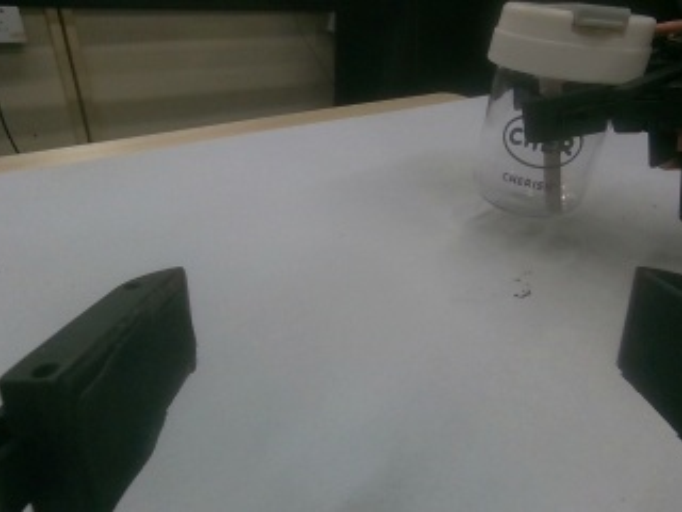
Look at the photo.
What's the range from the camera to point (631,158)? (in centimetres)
About 46.0 cm.
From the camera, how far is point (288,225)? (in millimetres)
About 304 mm.
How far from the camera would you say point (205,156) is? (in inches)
About 15.5 in.
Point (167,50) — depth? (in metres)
About 1.415 m.
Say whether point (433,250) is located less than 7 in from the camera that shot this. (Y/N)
N.
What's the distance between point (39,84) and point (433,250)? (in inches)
About 53.3 in.
